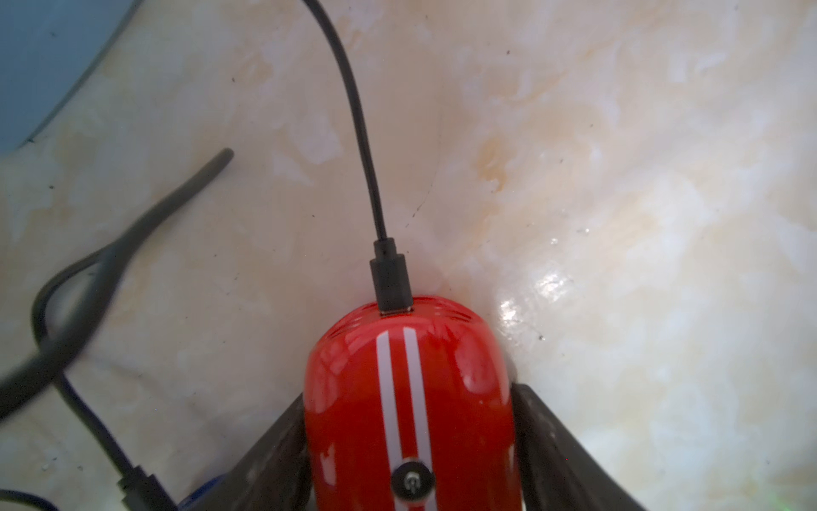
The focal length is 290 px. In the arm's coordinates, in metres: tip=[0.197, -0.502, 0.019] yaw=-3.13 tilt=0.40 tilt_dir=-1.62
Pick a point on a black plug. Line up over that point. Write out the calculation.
Black plug: pixel (391, 283)
Going straight down, the gripper lands at: (411, 408)
Gap right in the picture ≈ -0.006 m
Gap up in the picture ≈ 0.042 m
Picture right, in the arm's axes = (cos(yaw), sin(yaw)) = (cos(-3.13), sin(-3.13)) = (-1.000, -0.012)
Picture up, in the arm's axes = (-sin(yaw), cos(yaw)) = (0.012, -1.000)
Move = gap right × picture right + gap up × picture up = -0.006 × (-1.000, -0.012) + 0.042 × (0.012, -1.000) = (0.007, -0.042) m
New position = tip + move = (0.197, -0.502) + (0.007, -0.042) = (0.204, -0.544) m
Length of the move = √(0.007² + (-0.042)²) = 0.043 m
Lined up to begin with (within 0.02 m)? 0.043 ≥ 0.02, so no
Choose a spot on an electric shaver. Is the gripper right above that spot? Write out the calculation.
Electric shaver: pixel (408, 398)
Going straight down, the gripper lands at: (411, 408)
Gap right in the picture ≈ -0.002 m
Gap up in the picture ≈ 0.019 m
Picture right, in the arm's axes = (cos(yaw), sin(yaw)) = (cos(-3.13), sin(-3.13)) = (-1.000, -0.012)
Picture up, in the arm's axes = (-sin(yaw), cos(yaw)) = (0.012, -1.000)
Move = gap right × picture right + gap up × picture up = -0.002 × (-1.000, -0.012) + 0.019 × (0.012, -1.000) = (0.002, -0.019) m
New position = tip + move = (0.197, -0.502) + (0.002, -0.019) = (0.199, -0.521) m
Length of the move = √(0.002² + (-0.019)²) = 0.019 m
Lined up (within 0.02 m)? 0.019 < 0.02, so yes
